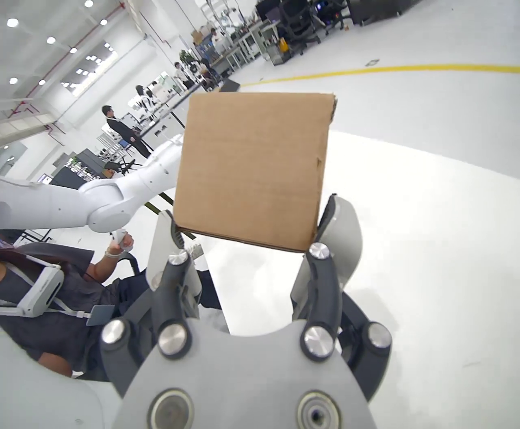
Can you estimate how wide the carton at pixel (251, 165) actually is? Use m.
0.077 m
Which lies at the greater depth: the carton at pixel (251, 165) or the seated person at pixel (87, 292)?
the seated person
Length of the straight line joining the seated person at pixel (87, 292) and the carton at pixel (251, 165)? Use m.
0.894 m
